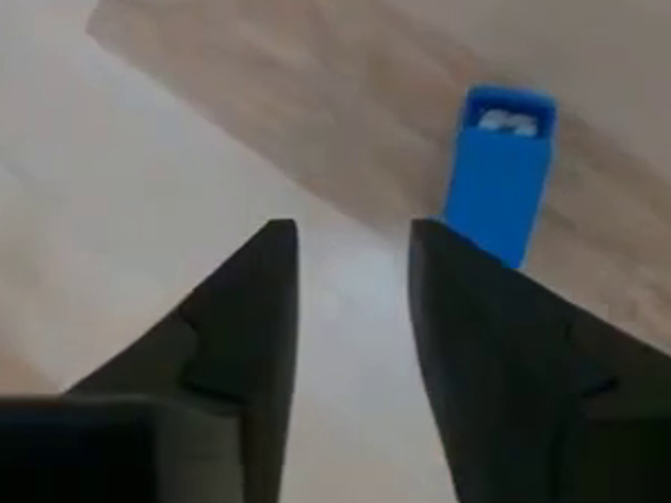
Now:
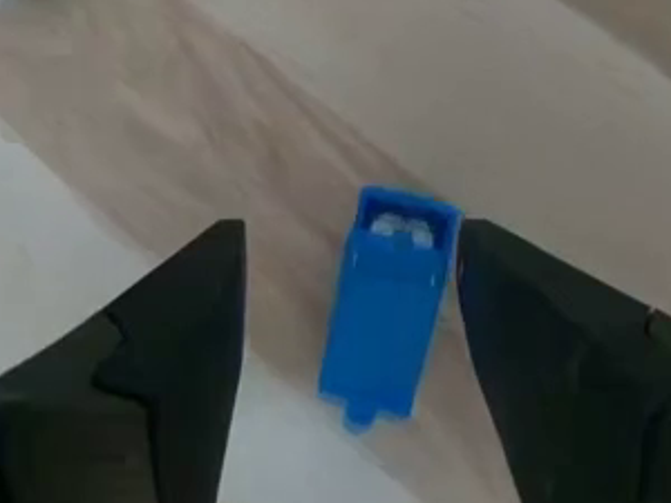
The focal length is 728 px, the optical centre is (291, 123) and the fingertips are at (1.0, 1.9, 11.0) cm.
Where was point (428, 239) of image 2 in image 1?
[532, 130]
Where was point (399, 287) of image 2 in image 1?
[507, 173]
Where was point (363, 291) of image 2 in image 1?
[472, 180]
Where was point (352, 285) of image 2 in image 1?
[462, 175]
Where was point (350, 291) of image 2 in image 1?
[460, 181]
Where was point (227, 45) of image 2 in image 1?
out of view
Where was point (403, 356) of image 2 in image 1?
[512, 228]
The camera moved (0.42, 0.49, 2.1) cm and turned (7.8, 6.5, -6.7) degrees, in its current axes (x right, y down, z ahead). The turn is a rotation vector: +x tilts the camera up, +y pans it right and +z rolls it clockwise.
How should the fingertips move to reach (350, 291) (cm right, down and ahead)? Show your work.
In image 1: (460, 181)
Lens distortion: small
With the camera's turn undone = (460, 181) rotated by (-7.8, -6.5, 6.7) degrees = (364, 295)
Shift in x = 364 - 350 = 14 px
Pixels from centre = 364 - 291 = 73 px
Depth = (focal length * move right - pixels from centre * move ahead) / shift = (728 * 0.42 - 73 * 2.1) / 14 = (305.76 - 153.3) / 14 = 152.46 / 14 = 10.9 cm
Right of the camera = (x - centre x) * depth / focal length = (350 - 291) * 10.9 / 728 = 0.9 cm
Down from the camera = (y - centre y) * depth / focal length = (291 - 123) * 10.9 / 728 = 2.5 cm
From the fingertips = (right, down, depth) - fingertips = (0.9, 2.5, 10.9) - (1.0, 1.9, 11.0) = (-0.1, 0.6, -0.1) cm
If I closed now, would that point be between the fingertips? yes
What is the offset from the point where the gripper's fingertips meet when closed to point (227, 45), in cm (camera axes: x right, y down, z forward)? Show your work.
In image 1: out of view, so can't triangulate
Estimated depth ≈ 14.9 cm
Right of the camera = (x - centre x) * depth / focal length = (227 - 291) * 14.9 / 728 = -1.3 cm
Down from the camera = (y - centre y) * depth / focal length = (45 - 123) * 14.9 / 728 = -1.6 cm
From the fingertips = (right, down, depth) - fingertips = (-1.3, -1.6, 14.9) - (1.0, 1.9, 11.0) = (-2.3, -3.5, 3.9) cm
If I closed now, would that point be between the fingertips? no
